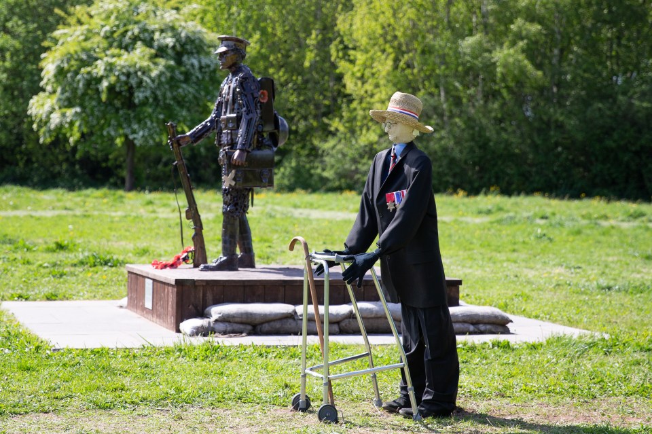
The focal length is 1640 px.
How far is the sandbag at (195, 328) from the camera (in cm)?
1523.4
